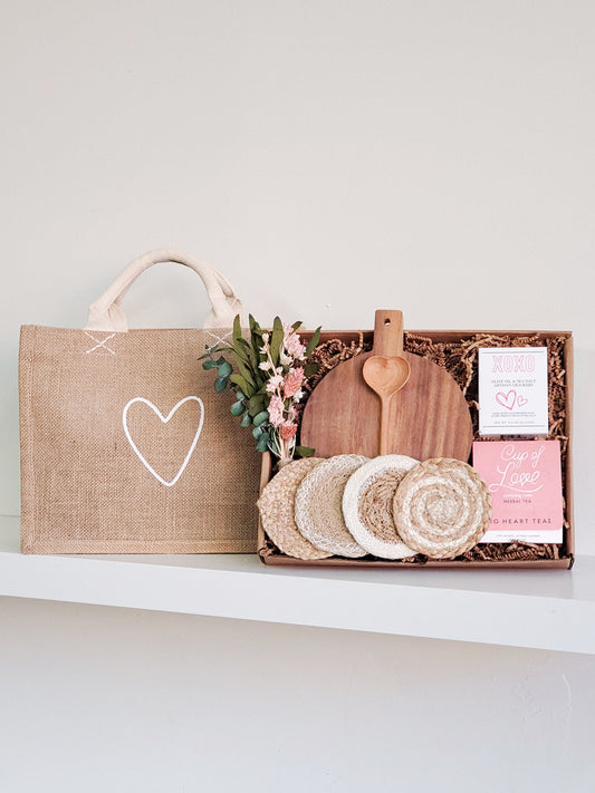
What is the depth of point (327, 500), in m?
0.732
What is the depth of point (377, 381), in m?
0.777
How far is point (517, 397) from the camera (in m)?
0.765
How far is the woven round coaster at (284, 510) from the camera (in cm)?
74.4
